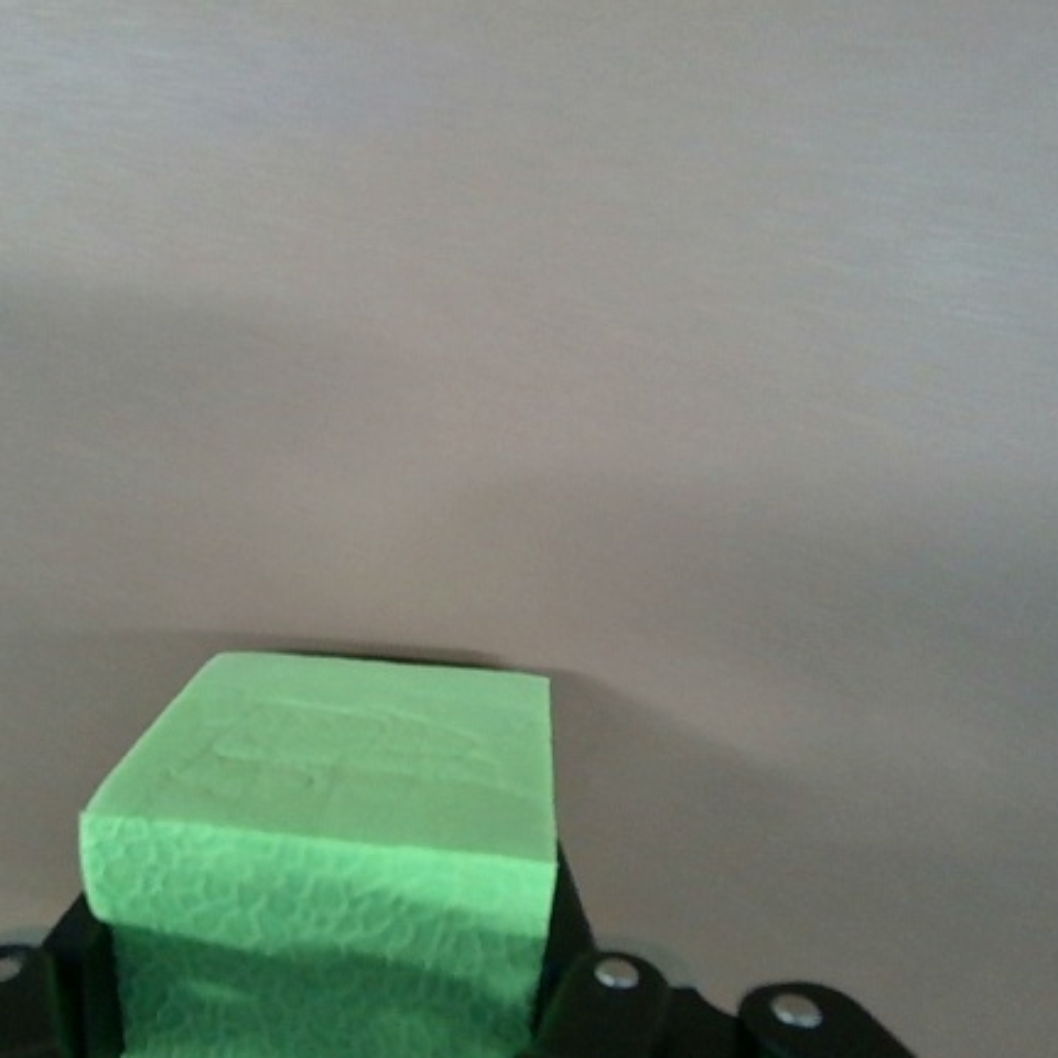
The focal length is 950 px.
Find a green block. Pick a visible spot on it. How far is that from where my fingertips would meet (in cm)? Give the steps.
Where the fingertips would meet: at (340, 910), depth ≈ 16.4 cm
Green block: at (320, 848), depth ≈ 11.6 cm
Forward = object depth - fingertip depth = 11.6 - 16.4 = -4.8 cm
Right of the fingertips ≈ 0.1 cm
Down from the fingertips ≈ -2.6 cm
Distance = sqrt(forward^2 + right^2 + down^2) = sqrt((-4.8)^2 + 0.1^2 + (-2.6)^2) = 5.5 cm
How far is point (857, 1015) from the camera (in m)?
0.11
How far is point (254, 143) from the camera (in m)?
0.17
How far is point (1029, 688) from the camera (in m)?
0.18
